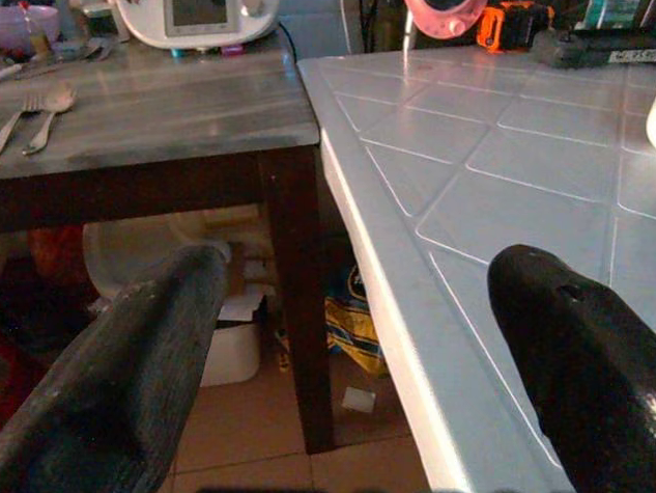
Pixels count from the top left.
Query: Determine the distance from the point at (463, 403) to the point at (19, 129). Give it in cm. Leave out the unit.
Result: 49
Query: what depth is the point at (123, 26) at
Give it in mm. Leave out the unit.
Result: 807
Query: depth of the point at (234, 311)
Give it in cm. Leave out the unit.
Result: 83
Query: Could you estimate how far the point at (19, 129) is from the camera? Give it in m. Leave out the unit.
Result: 0.43
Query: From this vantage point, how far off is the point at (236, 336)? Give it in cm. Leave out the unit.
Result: 86
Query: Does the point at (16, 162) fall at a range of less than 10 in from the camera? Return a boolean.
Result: false
